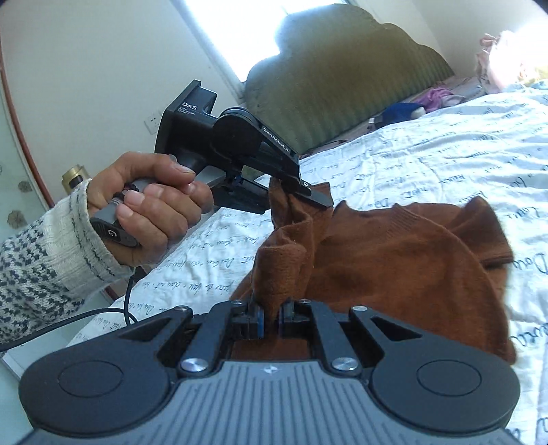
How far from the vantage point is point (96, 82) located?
96.8cm

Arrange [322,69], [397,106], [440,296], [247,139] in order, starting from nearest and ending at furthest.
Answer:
[440,296], [247,139], [397,106], [322,69]

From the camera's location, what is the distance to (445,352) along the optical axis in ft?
0.17

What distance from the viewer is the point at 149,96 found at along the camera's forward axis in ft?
3.53

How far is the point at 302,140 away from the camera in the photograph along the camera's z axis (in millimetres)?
1263

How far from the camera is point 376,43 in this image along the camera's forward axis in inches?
48.62

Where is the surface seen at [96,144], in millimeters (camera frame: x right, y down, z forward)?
(-890, -431, 1049)

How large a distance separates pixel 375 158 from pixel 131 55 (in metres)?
1.32

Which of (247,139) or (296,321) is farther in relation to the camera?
(247,139)

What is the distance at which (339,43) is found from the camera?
1.18 meters

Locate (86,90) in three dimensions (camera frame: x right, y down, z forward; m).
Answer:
(-0.972, -0.735, 0.959)

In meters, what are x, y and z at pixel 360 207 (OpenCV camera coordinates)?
(0.138, -0.031, 0.368)

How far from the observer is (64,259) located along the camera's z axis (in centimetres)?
15.8

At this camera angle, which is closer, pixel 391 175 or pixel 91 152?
pixel 391 175

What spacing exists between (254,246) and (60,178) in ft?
4.19

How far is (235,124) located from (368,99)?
142.0cm

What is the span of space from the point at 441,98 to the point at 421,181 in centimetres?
81.3

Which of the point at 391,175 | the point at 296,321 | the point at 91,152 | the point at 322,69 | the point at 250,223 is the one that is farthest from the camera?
the point at 322,69

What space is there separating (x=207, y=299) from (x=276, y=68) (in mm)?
1223

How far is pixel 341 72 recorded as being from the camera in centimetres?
122.4

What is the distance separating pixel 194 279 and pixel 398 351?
0.43 m

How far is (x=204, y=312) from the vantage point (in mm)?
333

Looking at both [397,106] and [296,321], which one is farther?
[397,106]
